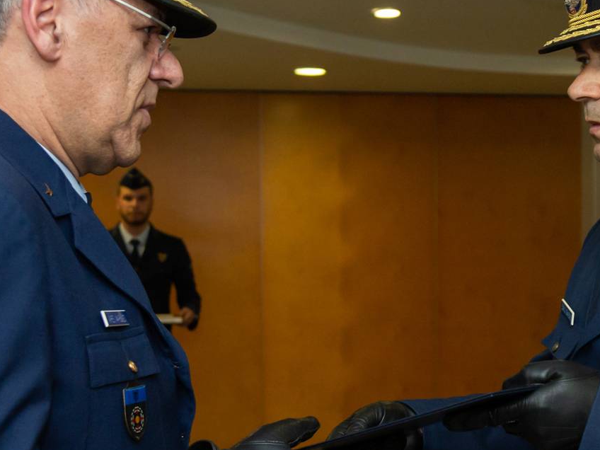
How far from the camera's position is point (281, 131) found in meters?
8.08

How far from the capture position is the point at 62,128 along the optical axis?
4.35ft

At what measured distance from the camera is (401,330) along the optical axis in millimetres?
8155

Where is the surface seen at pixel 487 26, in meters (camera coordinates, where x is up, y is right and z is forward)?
(1.19, 1.12, 6.07)

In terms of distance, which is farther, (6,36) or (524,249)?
(524,249)

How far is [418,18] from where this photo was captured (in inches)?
231

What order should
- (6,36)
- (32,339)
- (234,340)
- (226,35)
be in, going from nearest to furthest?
(32,339)
(6,36)
(226,35)
(234,340)

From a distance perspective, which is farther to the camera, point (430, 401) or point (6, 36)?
point (430, 401)

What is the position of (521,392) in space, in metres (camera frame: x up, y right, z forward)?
(-0.23, 0.30, 1.38)

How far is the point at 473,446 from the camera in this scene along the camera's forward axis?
185 cm

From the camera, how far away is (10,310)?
41.6 inches

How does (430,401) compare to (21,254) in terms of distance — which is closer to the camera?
(21,254)

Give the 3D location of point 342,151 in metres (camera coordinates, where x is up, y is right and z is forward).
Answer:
(0.59, 0.34, 8.14)

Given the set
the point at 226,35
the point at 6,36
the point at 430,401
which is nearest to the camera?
the point at 6,36

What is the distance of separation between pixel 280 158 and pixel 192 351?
165 centimetres

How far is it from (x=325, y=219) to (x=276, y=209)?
403mm

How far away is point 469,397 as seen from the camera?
1.41 metres

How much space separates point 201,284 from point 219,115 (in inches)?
51.9

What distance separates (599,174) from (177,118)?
3299 mm

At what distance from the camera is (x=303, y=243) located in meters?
8.07

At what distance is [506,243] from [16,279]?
748 centimetres

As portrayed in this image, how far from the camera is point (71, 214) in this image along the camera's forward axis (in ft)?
4.13

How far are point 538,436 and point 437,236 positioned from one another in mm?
6902
